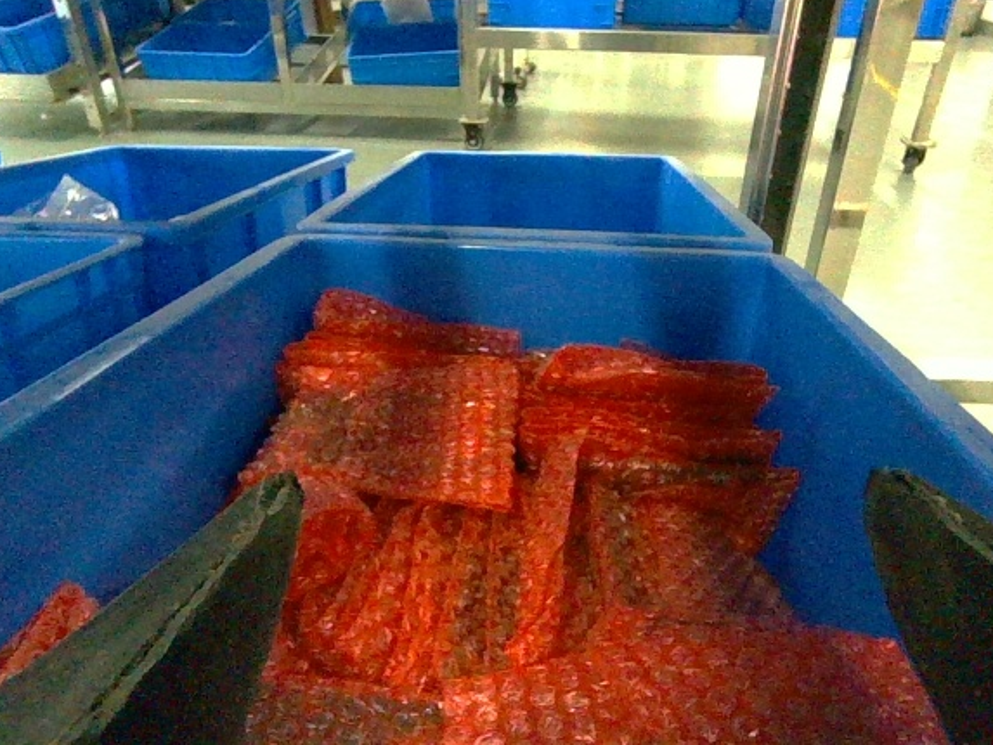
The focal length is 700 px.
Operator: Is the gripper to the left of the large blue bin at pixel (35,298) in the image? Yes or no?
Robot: no
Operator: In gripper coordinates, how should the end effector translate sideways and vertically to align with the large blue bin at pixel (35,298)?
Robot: left by 287 mm, then down by 105 mm
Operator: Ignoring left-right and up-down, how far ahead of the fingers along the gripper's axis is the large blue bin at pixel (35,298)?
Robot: 276 mm
